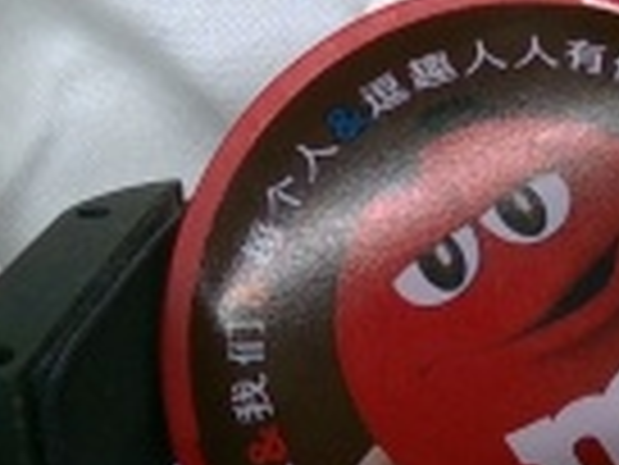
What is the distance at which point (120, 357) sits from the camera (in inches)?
3.24

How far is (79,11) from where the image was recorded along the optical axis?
0.554 ft

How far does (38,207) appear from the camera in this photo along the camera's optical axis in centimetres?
17.1

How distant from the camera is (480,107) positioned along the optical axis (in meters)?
0.080

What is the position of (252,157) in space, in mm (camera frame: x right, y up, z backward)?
(-4, 6, -83)

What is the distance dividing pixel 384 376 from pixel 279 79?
0.086 feet

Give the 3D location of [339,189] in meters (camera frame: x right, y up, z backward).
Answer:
(0.003, 0.003, -0.081)

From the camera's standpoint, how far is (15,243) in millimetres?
169

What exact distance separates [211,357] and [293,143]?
0.019 metres

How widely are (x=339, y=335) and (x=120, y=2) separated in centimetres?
10.4

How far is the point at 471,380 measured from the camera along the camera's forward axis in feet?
0.247

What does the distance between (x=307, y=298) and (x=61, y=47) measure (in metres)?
0.106

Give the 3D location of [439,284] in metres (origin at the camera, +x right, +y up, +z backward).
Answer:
(0.010, -0.004, -0.077)

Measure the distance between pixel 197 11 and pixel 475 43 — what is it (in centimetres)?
9.1

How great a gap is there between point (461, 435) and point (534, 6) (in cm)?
3.6

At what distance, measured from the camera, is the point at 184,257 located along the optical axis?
0.084m

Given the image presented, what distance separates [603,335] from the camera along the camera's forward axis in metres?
0.074

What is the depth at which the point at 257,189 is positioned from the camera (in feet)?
0.272
